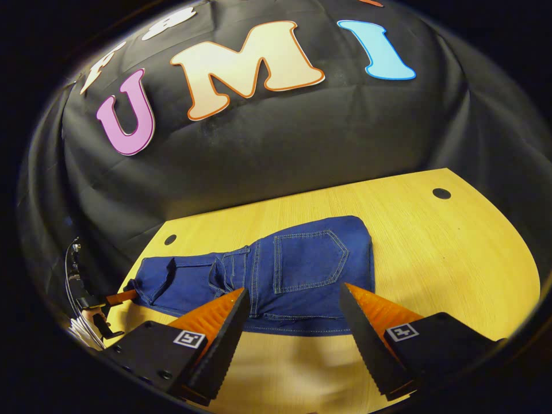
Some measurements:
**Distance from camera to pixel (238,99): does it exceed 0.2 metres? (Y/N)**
Y.

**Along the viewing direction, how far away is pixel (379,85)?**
0.330 metres.

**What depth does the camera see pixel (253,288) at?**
0.267 metres.

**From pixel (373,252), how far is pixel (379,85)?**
0.488 metres.

